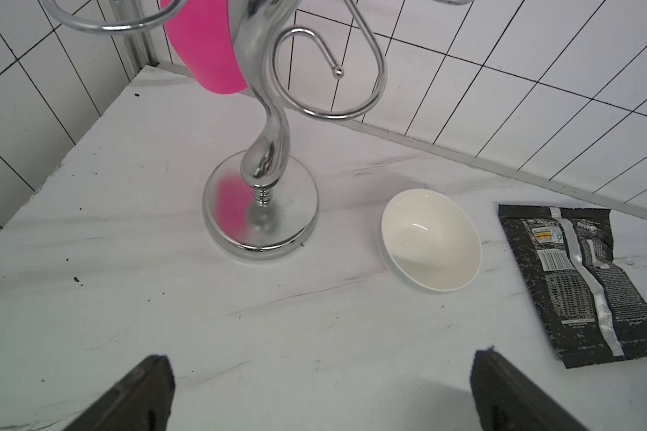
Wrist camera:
* **side offset from the fingertips to the chrome hook stand near <261, 196> (centimetres; use signs: + is right):** -6.3
* **the chrome hook stand near <261, 196> along-axis offset from the gripper tips (centimetres):** 27.5
